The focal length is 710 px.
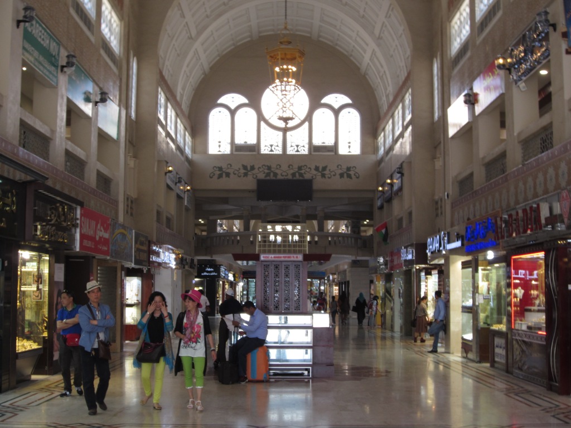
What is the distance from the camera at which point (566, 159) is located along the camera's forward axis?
966 centimetres

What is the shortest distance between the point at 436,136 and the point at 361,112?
10548mm

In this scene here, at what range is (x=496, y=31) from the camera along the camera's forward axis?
44.8 ft

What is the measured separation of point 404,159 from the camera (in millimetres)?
22375

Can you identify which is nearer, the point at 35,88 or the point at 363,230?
the point at 35,88

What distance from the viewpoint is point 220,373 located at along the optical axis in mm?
10305

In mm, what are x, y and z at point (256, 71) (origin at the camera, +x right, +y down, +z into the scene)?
(-1246, -6088, 30203)

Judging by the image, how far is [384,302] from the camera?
26.3 meters

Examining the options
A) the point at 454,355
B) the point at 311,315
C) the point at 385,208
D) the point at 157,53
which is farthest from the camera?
the point at 385,208

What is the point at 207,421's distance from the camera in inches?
295

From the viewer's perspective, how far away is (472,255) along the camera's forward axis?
45.9ft

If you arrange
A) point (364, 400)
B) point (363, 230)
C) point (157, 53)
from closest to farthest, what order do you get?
point (364, 400) → point (157, 53) → point (363, 230)

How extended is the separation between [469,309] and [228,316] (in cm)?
569

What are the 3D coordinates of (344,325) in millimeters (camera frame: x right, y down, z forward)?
(2355, 4476, 28406)

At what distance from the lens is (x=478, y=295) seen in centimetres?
1387

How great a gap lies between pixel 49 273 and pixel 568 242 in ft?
26.5

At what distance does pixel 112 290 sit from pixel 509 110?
32.3 ft

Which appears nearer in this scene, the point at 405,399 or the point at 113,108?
the point at 405,399

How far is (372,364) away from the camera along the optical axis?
1321 cm

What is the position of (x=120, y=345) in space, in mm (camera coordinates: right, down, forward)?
(-3797, 3016, 16297)

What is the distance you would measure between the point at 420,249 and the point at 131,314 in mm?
8217

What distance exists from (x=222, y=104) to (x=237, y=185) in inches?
146

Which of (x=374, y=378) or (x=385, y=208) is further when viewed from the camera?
(x=385, y=208)
